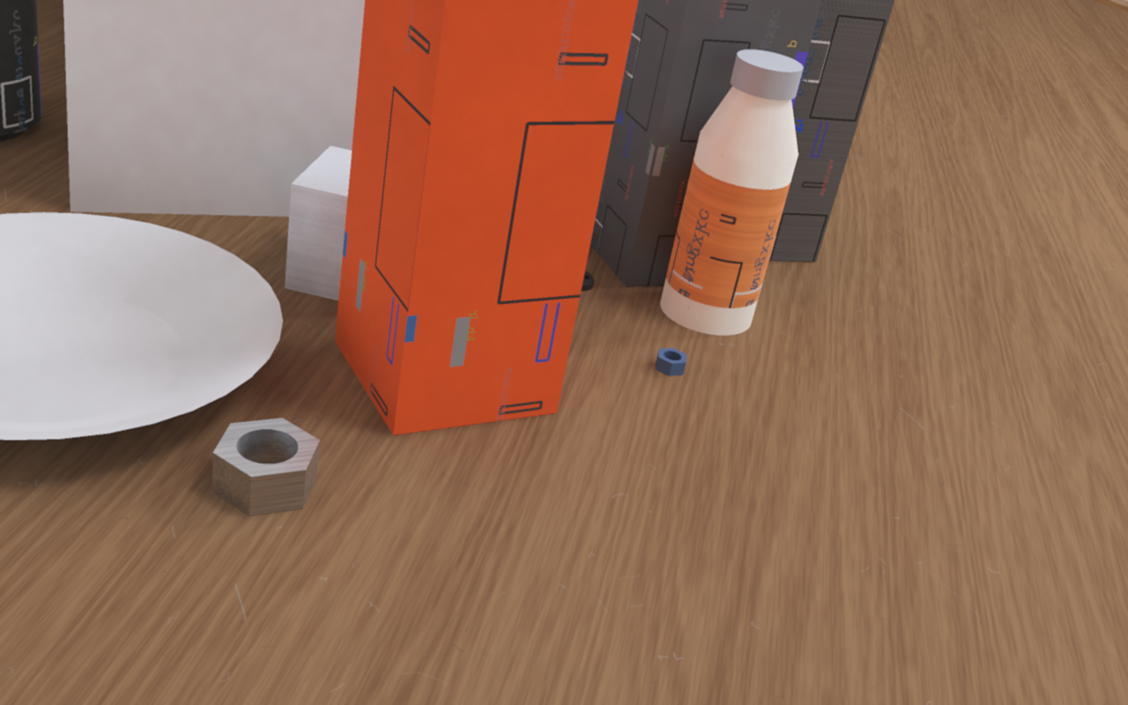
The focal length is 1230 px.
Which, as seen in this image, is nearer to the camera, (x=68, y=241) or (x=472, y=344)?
(x=472, y=344)

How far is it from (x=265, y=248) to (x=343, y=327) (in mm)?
100

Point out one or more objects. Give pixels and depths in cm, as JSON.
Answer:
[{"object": "nut", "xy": [262, 480], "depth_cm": 41.2}]

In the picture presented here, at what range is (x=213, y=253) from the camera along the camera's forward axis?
53.1 centimetres

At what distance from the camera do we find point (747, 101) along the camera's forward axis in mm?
545

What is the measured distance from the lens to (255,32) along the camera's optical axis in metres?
0.57

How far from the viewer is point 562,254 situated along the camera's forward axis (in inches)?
18.29

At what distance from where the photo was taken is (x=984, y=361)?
0.62 meters

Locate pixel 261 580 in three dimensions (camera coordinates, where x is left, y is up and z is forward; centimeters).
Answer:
(9.7, -7.3, 39.2)

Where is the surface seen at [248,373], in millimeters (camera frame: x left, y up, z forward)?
(116, -8, 453)

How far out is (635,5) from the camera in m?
0.42

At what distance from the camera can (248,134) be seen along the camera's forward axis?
596mm

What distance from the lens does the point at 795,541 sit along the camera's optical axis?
1.504ft

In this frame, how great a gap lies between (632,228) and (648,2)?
0.11m

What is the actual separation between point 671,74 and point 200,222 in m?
0.24

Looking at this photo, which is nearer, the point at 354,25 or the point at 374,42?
the point at 374,42

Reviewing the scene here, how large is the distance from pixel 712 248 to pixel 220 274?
8.69 inches
